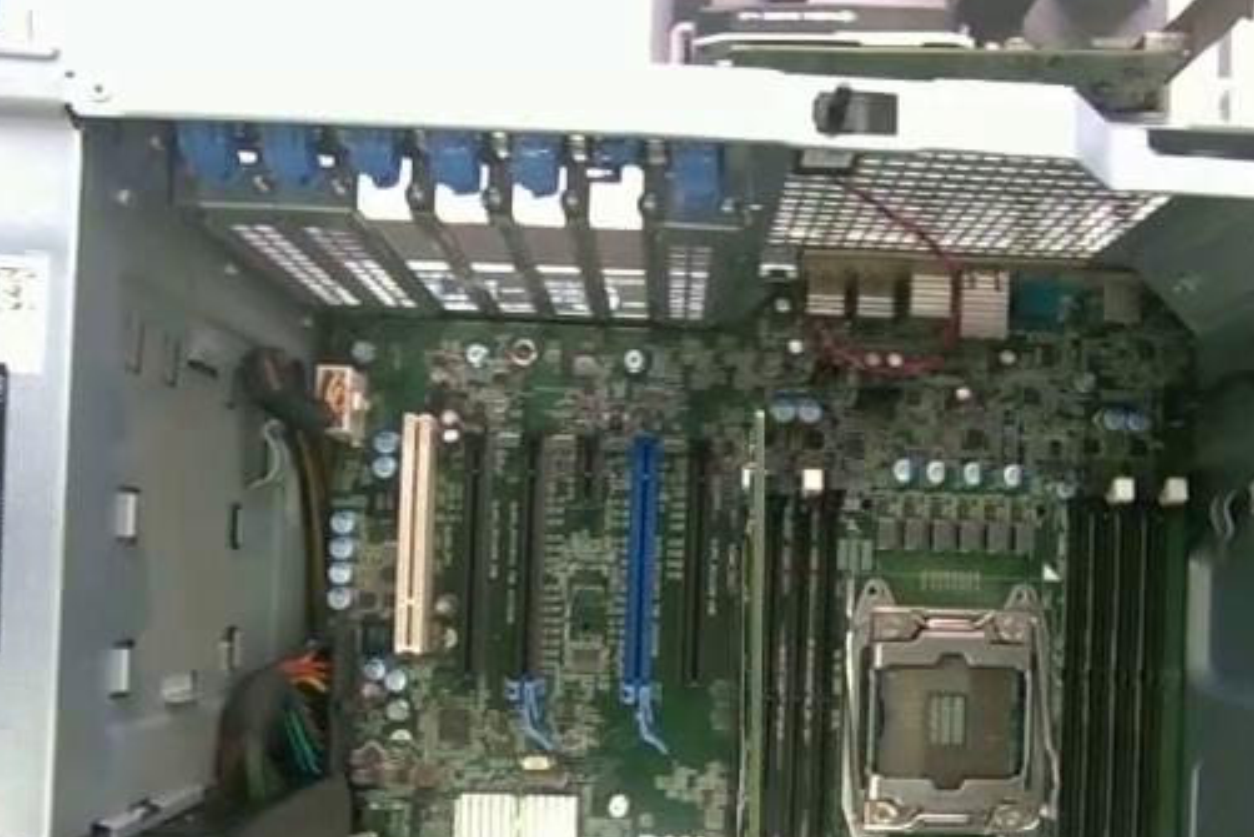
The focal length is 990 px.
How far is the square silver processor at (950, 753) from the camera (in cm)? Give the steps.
Physical size ≈ 8.2 cm
Edge pixels: (950, 610), (950, 833)
Apparent size = 833 - 610 = 223 px
Depth = focal length * physical size / apparent size = 990 * 8.2 / 223 = 36.4 cm
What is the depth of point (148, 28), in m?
0.381
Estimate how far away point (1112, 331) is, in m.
0.372
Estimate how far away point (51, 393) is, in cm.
21.7
